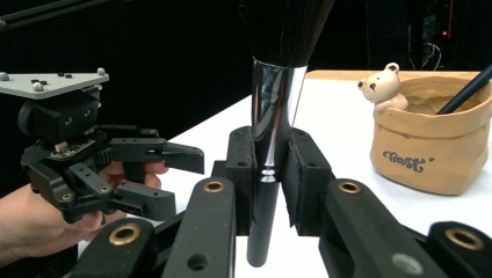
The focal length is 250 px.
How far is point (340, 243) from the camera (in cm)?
6.9
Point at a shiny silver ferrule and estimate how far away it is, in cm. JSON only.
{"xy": [277, 80], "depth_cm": 7.6}
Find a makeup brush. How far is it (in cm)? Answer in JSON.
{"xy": [284, 22], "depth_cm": 6.5}
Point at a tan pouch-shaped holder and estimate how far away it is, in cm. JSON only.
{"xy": [429, 150], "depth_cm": 18.5}
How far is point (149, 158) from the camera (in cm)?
23.4
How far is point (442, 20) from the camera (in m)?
1.546
